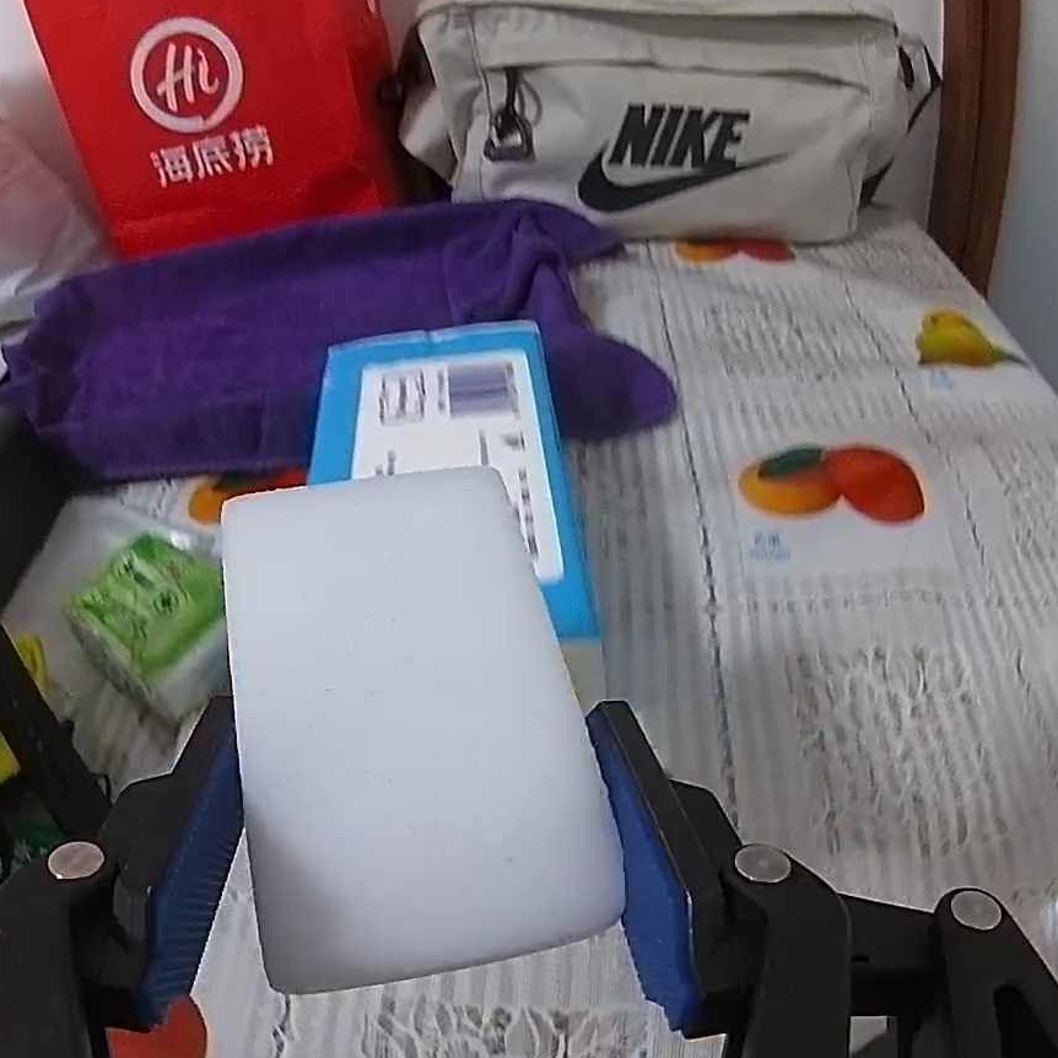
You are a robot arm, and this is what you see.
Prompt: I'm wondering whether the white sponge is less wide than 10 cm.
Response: Yep

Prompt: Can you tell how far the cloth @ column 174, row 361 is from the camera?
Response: About 44.0 cm

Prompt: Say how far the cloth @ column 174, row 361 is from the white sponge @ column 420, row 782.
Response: About 39.5 cm

